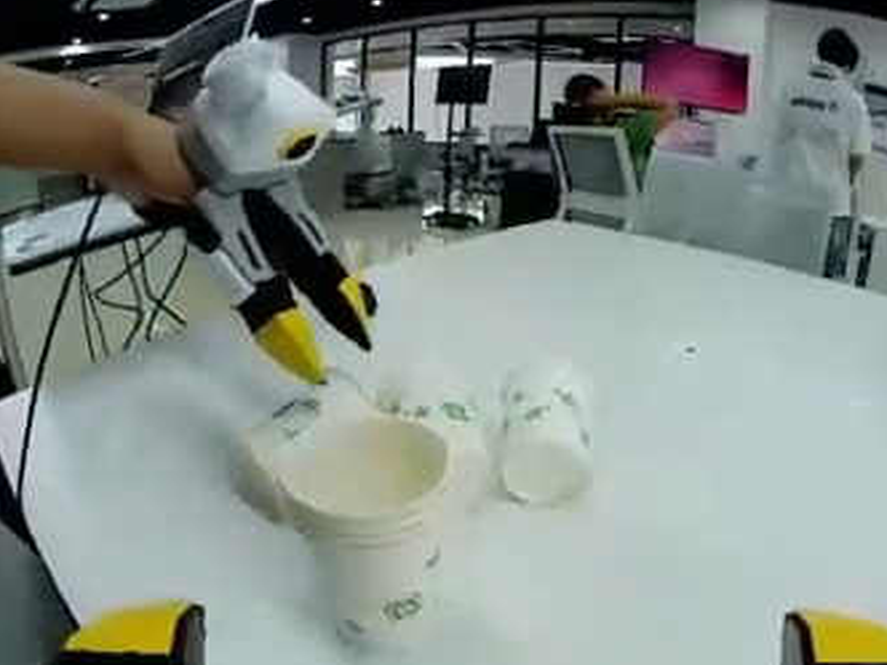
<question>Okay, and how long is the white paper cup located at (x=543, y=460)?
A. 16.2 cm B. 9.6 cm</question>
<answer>B</answer>
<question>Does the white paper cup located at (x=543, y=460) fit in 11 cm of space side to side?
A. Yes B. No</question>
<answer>A</answer>
